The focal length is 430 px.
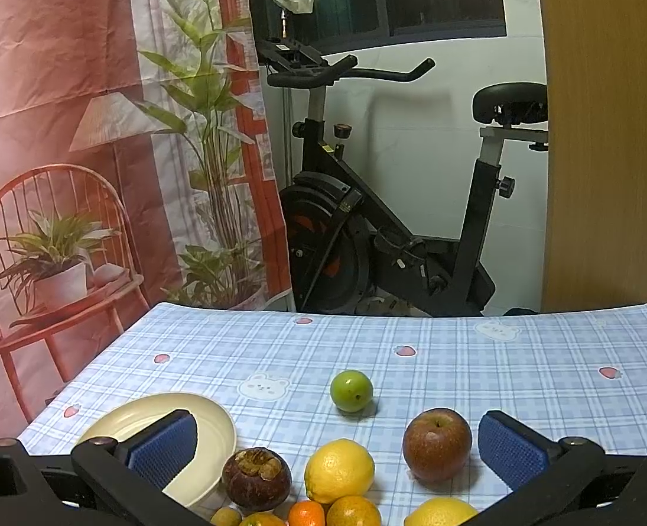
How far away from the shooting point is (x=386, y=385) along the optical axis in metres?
0.502

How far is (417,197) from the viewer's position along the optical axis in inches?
59.85

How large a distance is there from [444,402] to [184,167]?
94.0 centimetres

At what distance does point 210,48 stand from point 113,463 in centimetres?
125.5

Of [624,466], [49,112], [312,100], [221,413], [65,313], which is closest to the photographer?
[624,466]

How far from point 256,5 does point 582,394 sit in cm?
180.7

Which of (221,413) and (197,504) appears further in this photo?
(221,413)

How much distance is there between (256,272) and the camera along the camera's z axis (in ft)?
4.487

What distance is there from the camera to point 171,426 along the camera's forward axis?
109 millimetres

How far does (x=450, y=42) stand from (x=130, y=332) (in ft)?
3.949

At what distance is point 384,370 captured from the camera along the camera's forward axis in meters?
0.530

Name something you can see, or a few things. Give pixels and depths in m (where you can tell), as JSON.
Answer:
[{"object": "wooden panel", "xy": [633, 122], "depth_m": 0.514}, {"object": "red apple", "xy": [436, 442], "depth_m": 0.346}, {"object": "mangosteen", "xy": [256, 473], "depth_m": 0.333}, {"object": "exercise bike", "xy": [385, 223]}, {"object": "cream plate", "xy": [215, 432], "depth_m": 0.446}, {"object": "lemon", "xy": [339, 470], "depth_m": 0.333}]

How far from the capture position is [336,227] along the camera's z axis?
4.524ft

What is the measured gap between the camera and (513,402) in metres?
0.438

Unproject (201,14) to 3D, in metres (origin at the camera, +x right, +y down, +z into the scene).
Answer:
(-0.340, -0.699, 1.068)

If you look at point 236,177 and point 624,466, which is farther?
point 236,177

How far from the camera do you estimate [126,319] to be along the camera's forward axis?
1071mm

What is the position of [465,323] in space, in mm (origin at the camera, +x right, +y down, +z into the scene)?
(204, 85, 610)
